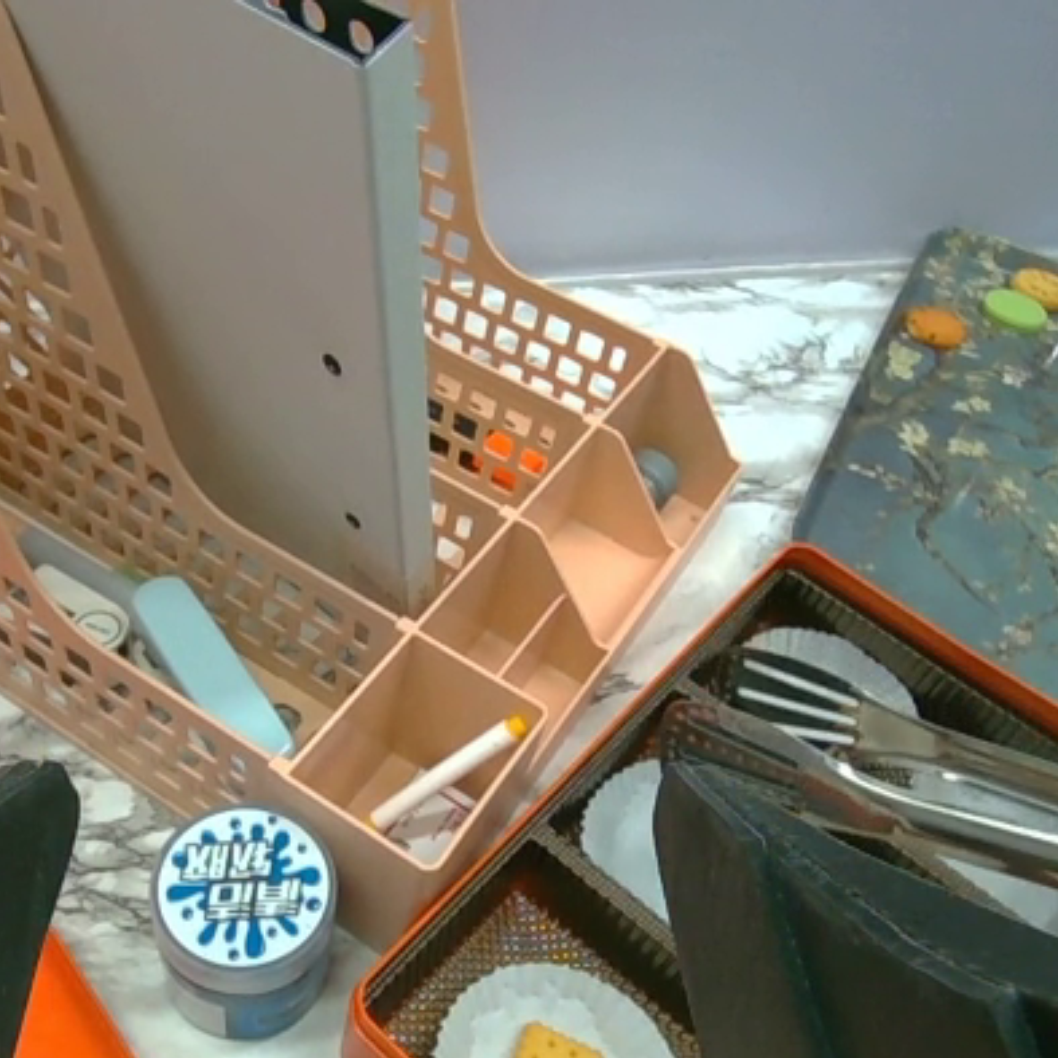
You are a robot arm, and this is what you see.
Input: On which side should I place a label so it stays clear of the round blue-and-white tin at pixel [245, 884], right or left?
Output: right
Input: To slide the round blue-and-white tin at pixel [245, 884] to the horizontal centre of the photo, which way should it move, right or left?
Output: right
